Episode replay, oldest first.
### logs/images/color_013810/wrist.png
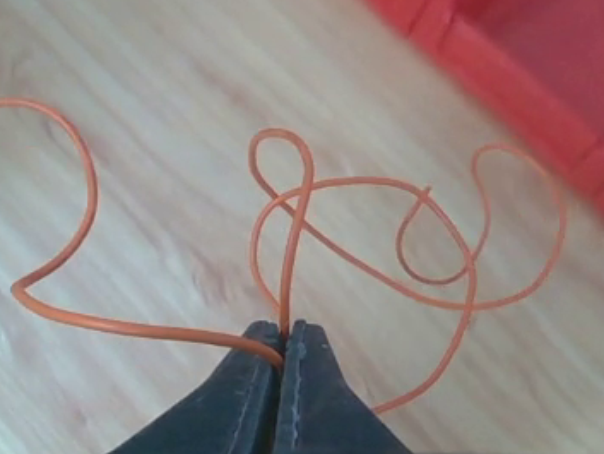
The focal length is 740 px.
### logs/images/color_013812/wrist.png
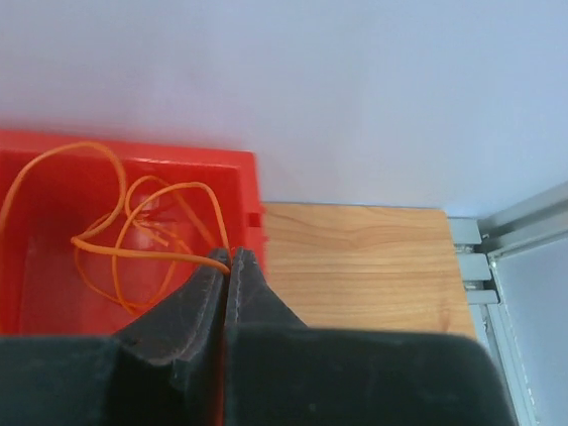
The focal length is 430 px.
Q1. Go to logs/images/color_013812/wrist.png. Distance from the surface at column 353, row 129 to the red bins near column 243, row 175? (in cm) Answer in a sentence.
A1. The actual distance between the red bins near column 243, row 175 and the surface at column 353, row 129 is close to 6.0 cm.

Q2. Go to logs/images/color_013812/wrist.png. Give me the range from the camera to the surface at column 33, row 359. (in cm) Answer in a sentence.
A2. Seen from the camera, the surface at column 33, row 359 lies at a depth of 3.1 cm.

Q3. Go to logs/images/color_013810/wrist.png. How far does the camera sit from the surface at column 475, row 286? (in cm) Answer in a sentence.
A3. Relative to the camera, the surface at column 475, row 286 sits at a depth of 37.6 cm.

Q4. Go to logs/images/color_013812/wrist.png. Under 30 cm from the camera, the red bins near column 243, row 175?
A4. Yes

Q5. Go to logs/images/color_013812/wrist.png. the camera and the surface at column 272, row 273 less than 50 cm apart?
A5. Yes

